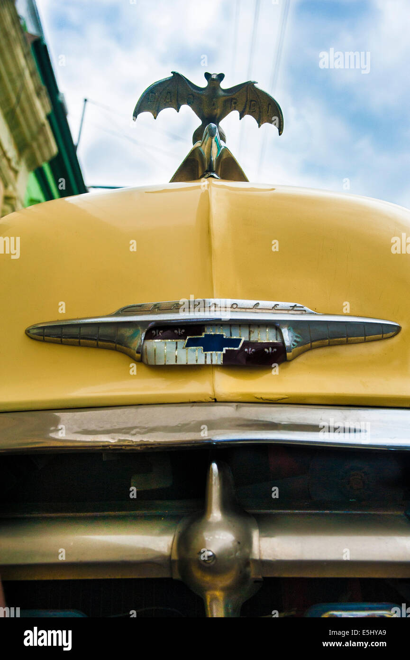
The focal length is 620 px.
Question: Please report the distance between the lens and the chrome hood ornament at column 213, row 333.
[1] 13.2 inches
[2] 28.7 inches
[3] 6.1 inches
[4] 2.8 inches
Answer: 2

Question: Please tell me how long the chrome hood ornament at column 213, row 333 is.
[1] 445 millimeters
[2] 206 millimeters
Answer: 1

